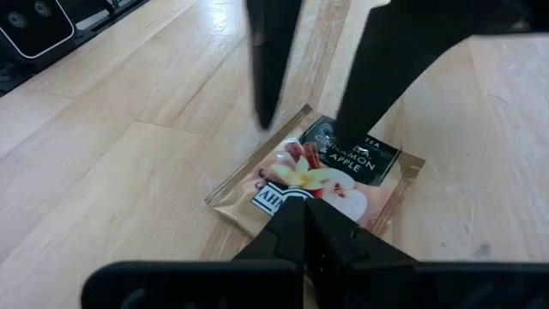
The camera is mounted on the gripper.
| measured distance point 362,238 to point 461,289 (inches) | 1.3 |
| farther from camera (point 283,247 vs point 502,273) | point 283,247 |
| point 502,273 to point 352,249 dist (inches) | 1.2 |
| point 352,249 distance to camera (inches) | 2.5 |
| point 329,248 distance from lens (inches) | 2.8 |
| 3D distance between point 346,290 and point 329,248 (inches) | 0.5 |
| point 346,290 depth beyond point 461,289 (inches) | 0.9 |
